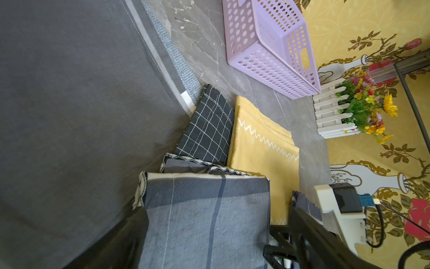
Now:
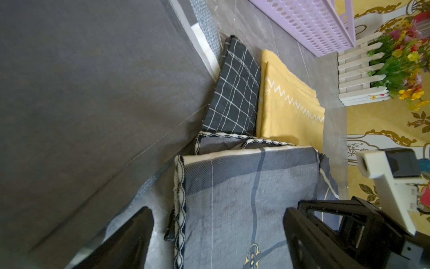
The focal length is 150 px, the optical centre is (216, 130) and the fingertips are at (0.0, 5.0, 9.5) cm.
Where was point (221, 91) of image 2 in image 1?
[195, 122]
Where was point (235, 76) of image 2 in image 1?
[209, 112]
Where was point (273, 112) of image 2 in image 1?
[243, 147]
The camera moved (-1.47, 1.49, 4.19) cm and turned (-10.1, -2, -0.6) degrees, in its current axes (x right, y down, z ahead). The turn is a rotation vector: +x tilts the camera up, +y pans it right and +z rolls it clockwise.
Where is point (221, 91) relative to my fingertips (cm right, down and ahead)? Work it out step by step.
In image 1: (195, 122)
Lens distortion: small, but non-square pixels can throw off triangulation
Estimated depth ≈ 15.3 cm
Right of the camera ≈ 0.5 cm
Down from the camera ≈ -3.7 cm
Offset = (right, down, depth) − fingertips = (0.5, -3.7, 15.3) − (0.0, 5.0, 9.5) = (0.5, -8.7, 5.8) cm
Between the fingers? no
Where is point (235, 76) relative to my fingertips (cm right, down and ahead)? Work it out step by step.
In image 1: (209, 112)
Lens distortion: small, but non-square pixels can throw off triangulation
Estimated depth ≈ 16.6 cm
Right of the camera ≈ 2.2 cm
Down from the camera ≈ -5.6 cm
Offset = (right, down, depth) − fingertips = (2.2, -5.6, 16.6) − (0.0, 5.0, 9.5) = (2.2, -10.6, 7.1) cm
Between the fingers? no
